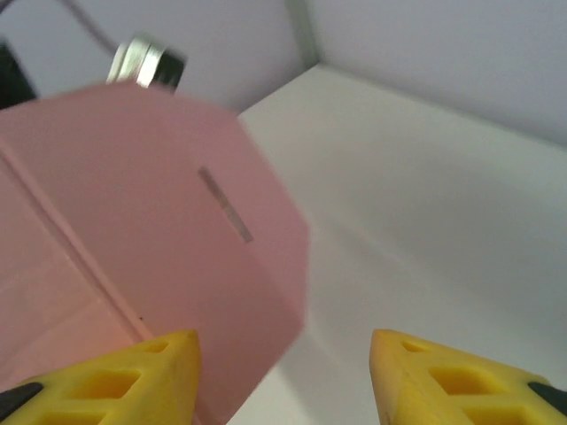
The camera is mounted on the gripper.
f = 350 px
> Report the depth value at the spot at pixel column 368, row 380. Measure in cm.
33.3 cm
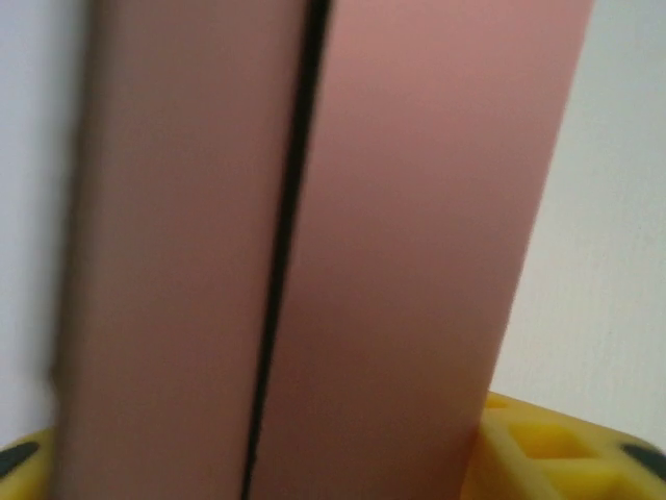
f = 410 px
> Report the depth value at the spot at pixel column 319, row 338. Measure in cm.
6.0 cm
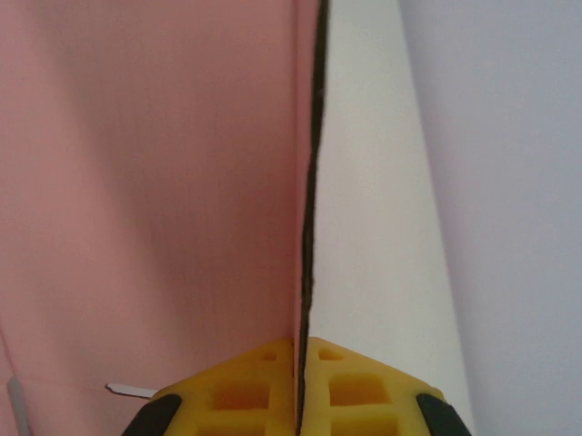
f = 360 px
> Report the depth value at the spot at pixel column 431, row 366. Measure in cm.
38.6 cm
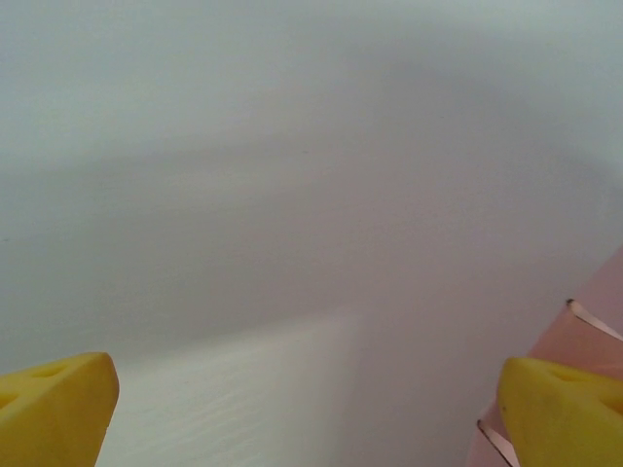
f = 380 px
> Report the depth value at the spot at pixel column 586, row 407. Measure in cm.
6.7 cm
